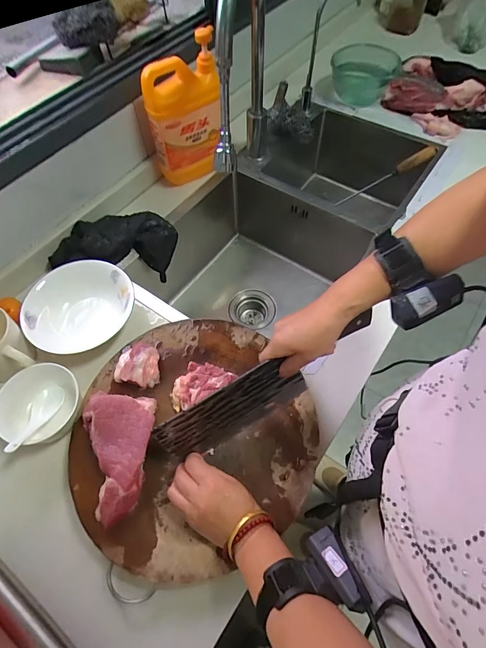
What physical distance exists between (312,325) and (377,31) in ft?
4.412

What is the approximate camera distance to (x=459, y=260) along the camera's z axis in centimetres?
36.8

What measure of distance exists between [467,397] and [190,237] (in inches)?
35.20

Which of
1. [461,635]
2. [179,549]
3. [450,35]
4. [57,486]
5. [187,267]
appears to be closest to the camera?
[461,635]

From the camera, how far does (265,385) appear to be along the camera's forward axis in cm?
45.5

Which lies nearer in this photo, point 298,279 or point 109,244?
point 109,244

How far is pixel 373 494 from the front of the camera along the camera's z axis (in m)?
0.314

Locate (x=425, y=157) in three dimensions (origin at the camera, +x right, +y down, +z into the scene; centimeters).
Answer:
(43.9, -39.9, 85.9)

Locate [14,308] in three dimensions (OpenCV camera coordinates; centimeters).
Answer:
(-38.1, -2.5, 59.8)

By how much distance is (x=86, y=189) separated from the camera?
675 mm

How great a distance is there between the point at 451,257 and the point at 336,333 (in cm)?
13.8

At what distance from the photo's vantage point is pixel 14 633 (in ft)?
1.307

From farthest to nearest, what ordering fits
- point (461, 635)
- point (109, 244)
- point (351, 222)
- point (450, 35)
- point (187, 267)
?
point (450, 35) > point (187, 267) > point (351, 222) > point (109, 244) > point (461, 635)

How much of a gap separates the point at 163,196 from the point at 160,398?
484 mm

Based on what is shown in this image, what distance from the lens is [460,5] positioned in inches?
46.20

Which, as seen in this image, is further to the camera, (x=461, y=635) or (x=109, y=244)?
(x=109, y=244)

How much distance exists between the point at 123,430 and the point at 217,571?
199mm

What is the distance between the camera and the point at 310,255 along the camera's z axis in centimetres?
90.3

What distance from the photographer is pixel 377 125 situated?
0.909 metres

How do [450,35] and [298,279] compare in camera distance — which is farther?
[450,35]

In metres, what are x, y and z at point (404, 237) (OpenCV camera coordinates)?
(0.170, -0.091, 0.376)

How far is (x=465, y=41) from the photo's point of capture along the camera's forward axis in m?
1.098

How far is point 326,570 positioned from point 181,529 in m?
0.180
